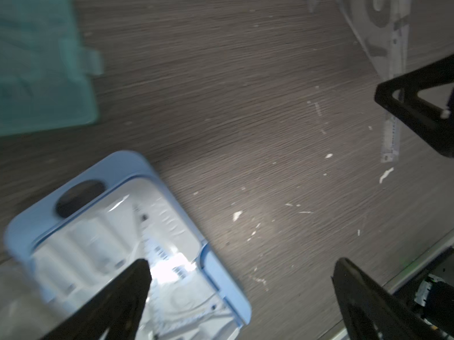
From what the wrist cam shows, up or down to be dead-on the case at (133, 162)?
Up
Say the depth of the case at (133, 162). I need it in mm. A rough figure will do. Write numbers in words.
One hundred fifty-four millimetres
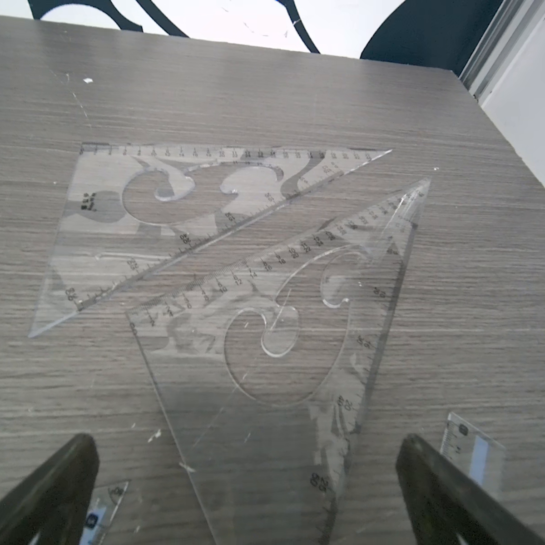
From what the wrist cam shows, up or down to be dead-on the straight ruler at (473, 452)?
Down
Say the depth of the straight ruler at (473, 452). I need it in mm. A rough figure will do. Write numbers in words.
One hundred thirty-seven millimetres
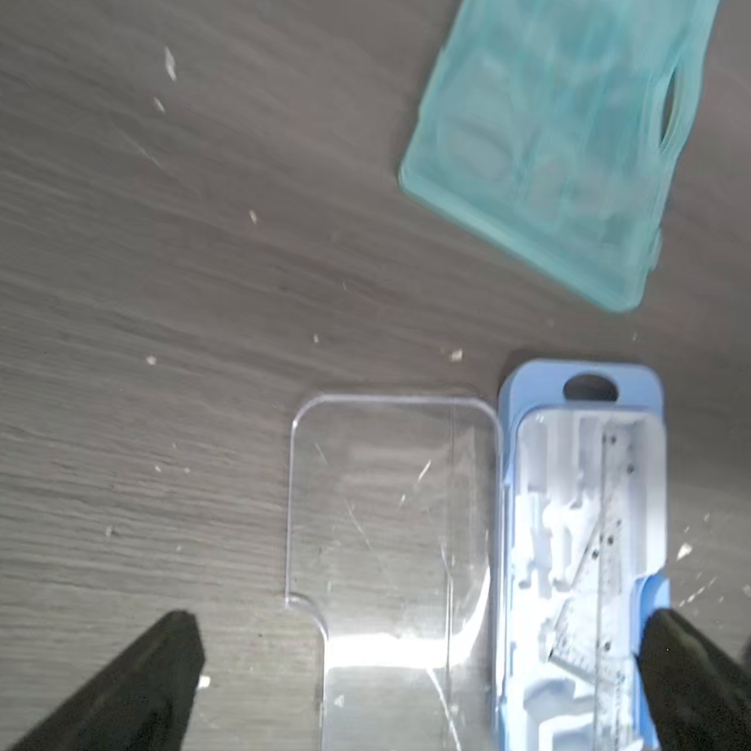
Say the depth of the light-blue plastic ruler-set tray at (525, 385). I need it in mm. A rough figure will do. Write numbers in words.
Two hundred forty-six millimetres
